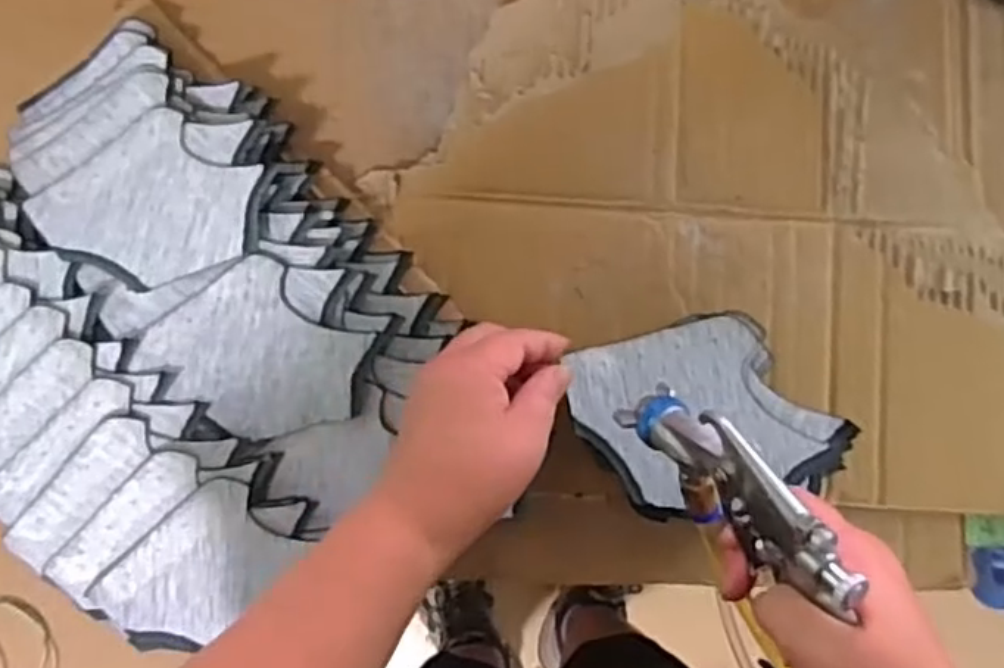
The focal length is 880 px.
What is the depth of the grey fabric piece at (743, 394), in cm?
47.9
